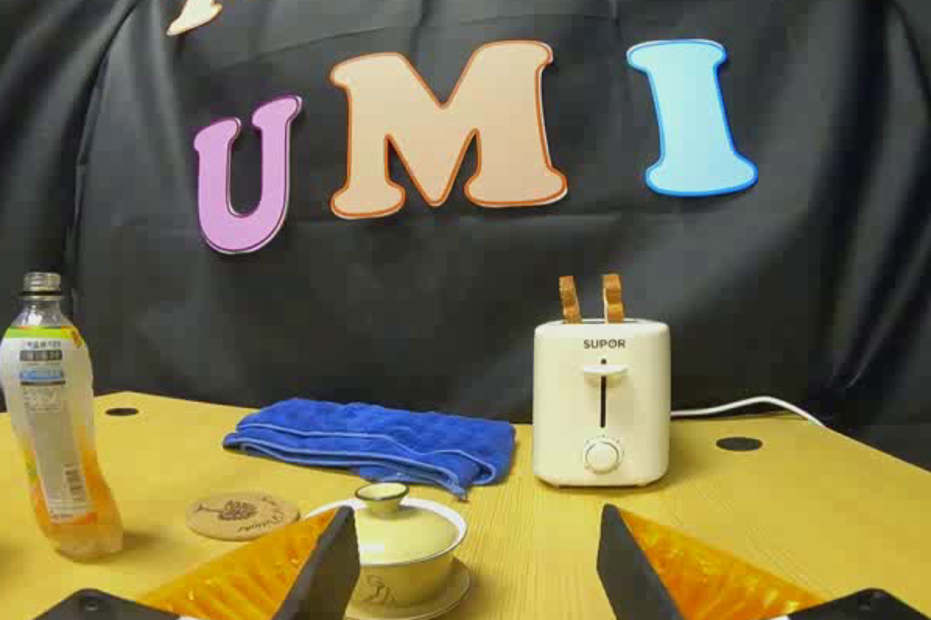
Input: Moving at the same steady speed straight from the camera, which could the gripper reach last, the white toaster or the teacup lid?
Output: the white toaster
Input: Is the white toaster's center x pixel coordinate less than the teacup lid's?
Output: no
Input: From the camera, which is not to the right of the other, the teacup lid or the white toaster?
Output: the teacup lid
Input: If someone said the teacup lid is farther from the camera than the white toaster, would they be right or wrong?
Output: wrong
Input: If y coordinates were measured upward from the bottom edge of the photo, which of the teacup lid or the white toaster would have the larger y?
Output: the white toaster
